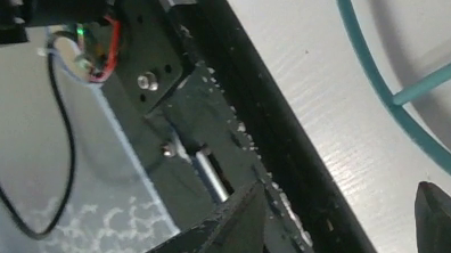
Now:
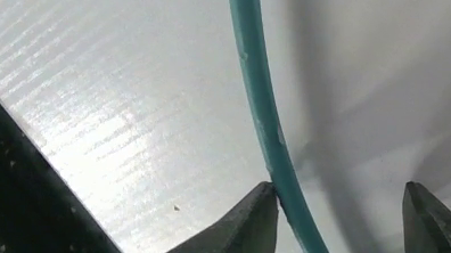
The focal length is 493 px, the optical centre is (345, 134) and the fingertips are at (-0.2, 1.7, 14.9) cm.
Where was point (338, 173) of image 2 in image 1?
[387, 18]
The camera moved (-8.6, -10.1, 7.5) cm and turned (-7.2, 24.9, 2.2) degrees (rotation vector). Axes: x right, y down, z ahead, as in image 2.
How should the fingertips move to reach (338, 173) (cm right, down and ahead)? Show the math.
Same point in image 1: (387, 18)
Lens distortion: small
With the camera's turn undone = (387, 18) rotated by (7.2, -24.9, -2.2) degrees = (156, -58)
Shift in y = -58 - 173 = -231 px
Pixels from centre = -58 - 134 = -192 px
Depth = (focal length * move down - pixels from centre * move ahead) / shift = (493 * (-10.1) - (-192) * 7.5) / (-231) = (-4979.3 - (-1440)) / (-231) = -3539.3 / (-231) = 15.3 cm
Right of the camera = (x - centre x) * depth / focal length = (338 - 345) * 15.3 / 493 = -0.2 cm
Down from the camera = (y - centre y) * depth / focal length = (173 - 134) * 15.3 / 493 = 1.2 cm
Offset = (right, down, depth) - fingertips = (-0.2, 1.2, 15.3) - (-0.2, 1.7, 14.9) = (0.0, -0.5, 0.4) cm
If I closed now, would that point be between the fingertips? maybe
